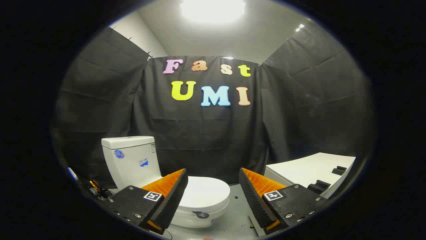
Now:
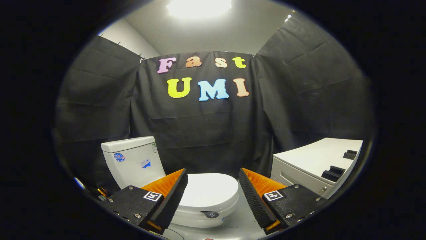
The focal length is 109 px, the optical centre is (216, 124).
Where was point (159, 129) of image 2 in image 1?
[159, 129]
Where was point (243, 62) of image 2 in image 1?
[248, 70]
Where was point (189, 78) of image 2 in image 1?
[194, 82]
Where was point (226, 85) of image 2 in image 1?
[228, 92]
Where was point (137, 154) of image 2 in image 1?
[137, 153]
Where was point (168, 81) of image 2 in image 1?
[173, 83]
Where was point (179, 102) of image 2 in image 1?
[181, 105]
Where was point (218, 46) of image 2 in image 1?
[226, 52]
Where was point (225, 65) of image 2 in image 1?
[230, 72]
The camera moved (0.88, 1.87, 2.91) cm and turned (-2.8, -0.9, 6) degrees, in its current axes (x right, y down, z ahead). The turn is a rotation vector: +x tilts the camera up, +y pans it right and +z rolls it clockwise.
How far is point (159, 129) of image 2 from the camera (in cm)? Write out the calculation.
Same point in image 1: (159, 129)
Lens distortion: too large to triangulate
Depth ~ 118.4 cm
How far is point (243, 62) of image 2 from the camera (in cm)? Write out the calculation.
Same point in image 1: (248, 70)
Lens distortion: too large to triangulate
Depth ~ 147.5 cm
